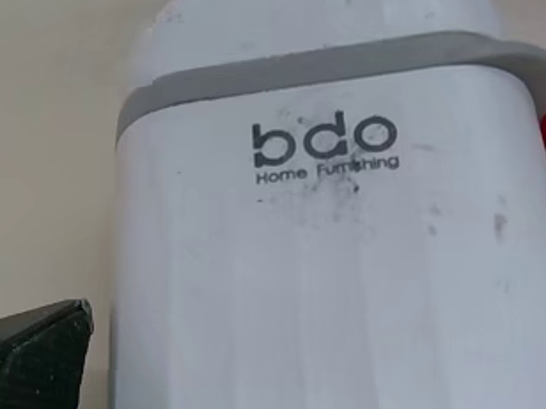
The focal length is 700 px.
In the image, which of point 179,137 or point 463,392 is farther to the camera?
point 179,137

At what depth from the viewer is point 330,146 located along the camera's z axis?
90mm

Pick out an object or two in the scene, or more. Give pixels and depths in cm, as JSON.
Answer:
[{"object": "case", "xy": [355, 393], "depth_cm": 7.2}]

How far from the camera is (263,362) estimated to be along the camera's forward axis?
0.075m

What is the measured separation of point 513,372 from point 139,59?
7.1 cm

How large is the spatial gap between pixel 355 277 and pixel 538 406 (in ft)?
0.078

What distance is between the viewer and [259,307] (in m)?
0.078

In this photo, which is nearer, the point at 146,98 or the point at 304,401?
the point at 304,401

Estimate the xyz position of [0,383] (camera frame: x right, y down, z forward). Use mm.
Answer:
(-28, 19, 71)

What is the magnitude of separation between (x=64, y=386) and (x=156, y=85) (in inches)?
1.74

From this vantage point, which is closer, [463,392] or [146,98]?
[463,392]

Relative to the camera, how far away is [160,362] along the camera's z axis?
77 mm

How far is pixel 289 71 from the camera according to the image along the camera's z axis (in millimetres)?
98

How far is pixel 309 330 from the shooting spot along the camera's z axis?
0.249ft

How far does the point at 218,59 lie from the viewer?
102mm

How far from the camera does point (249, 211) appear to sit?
86 millimetres

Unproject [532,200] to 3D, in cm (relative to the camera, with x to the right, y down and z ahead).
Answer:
(3.2, 0.0, 8.5)
